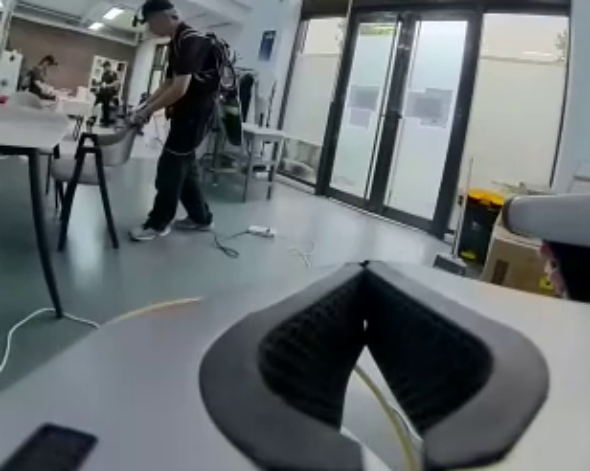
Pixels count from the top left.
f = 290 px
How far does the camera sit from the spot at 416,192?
Roughly 278.4 cm from the viewpoint.
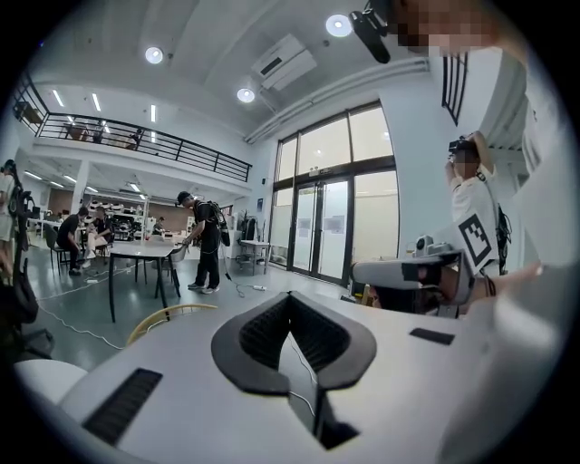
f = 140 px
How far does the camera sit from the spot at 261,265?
Roughly 376.1 cm from the viewpoint.
